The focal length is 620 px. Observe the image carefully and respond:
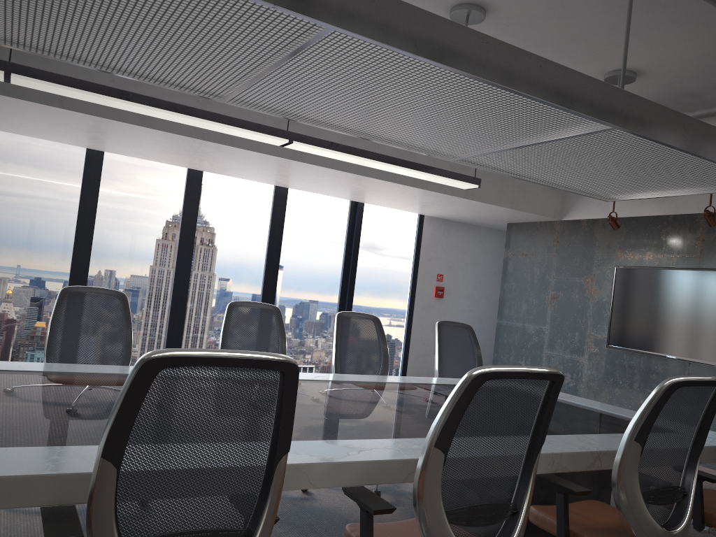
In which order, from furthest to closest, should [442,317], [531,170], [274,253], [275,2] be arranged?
[442,317]
[274,253]
[531,170]
[275,2]

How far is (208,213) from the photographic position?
7.73m

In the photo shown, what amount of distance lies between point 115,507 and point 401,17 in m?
1.98

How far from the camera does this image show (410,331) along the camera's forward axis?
920cm

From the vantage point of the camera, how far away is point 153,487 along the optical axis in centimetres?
153

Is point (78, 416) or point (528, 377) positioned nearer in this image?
point (528, 377)

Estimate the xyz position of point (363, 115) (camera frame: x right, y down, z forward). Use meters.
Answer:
(0.03, -0.86, 3.49)

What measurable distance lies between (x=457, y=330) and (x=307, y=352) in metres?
3.63

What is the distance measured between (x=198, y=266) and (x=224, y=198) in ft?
2.96

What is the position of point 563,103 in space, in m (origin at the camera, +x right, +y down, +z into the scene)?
(0.96, -0.77, 2.90)

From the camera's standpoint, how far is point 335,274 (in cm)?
863

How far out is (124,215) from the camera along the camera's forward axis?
23.7 ft

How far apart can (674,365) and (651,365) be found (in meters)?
0.27

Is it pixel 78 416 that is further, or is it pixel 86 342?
pixel 86 342

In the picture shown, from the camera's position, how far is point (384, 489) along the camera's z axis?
4.24 metres

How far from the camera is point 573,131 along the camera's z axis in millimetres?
3335

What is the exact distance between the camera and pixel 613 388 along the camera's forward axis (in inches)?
279

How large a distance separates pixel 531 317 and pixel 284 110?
18.6ft

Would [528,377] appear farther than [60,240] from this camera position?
No

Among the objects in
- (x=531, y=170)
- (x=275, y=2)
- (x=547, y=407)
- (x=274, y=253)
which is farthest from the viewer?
(x=274, y=253)

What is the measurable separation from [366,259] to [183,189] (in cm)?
271

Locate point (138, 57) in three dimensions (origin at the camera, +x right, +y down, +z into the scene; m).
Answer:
(-1.05, -1.00, 2.96)

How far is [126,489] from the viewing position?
1501 mm
